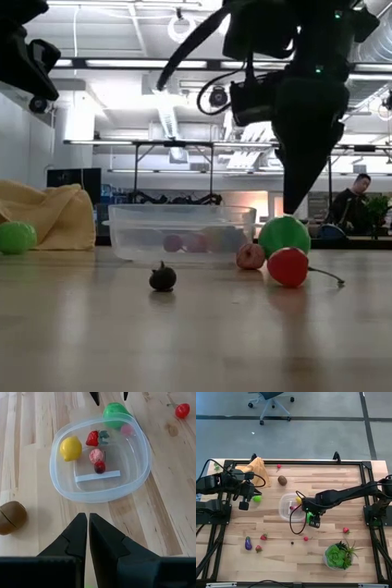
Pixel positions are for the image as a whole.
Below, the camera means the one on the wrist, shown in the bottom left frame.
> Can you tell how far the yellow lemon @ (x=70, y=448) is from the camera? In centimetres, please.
33.8cm
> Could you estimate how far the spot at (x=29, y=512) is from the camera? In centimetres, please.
32.7cm
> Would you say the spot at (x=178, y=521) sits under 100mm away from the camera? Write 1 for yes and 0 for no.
0
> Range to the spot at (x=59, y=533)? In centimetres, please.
30.2cm
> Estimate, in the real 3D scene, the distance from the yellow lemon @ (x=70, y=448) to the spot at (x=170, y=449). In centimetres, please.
18.4cm
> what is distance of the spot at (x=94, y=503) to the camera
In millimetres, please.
317mm
